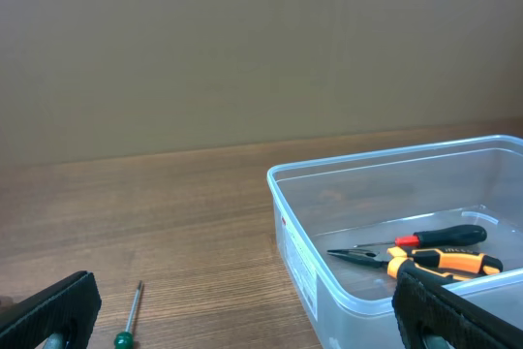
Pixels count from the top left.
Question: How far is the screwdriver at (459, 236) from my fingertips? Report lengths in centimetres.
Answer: 33.8 centimetres

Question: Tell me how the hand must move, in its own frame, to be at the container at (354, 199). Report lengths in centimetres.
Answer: right by 12.5 centimetres, then down by 11.5 centimetres, then forward by 24.9 centimetres

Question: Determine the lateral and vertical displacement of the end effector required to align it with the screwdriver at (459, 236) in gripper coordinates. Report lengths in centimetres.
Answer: right by 23.0 centimetres, then down by 13.7 centimetres

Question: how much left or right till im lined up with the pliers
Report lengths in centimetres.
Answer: right by 15.3 centimetres

